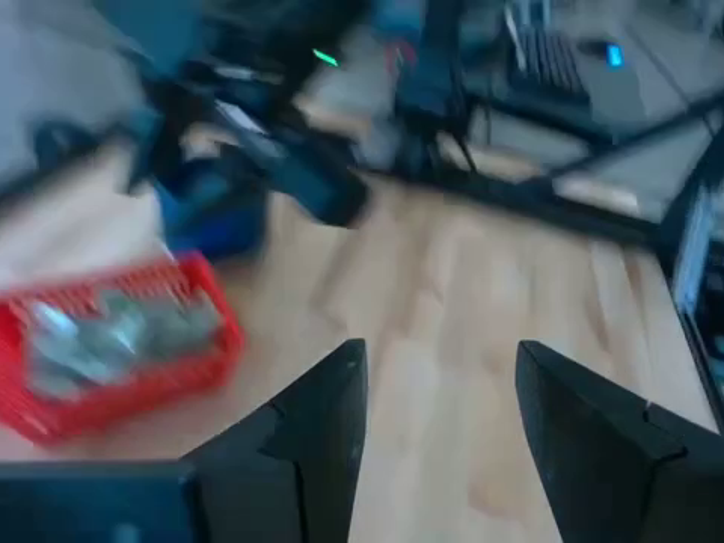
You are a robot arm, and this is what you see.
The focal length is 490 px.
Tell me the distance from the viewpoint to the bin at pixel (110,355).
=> Approx. 34.3 cm
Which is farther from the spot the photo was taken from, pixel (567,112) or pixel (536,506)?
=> Pixel (567,112)
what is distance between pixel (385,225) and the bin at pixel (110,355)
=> Approx. 33.6 cm
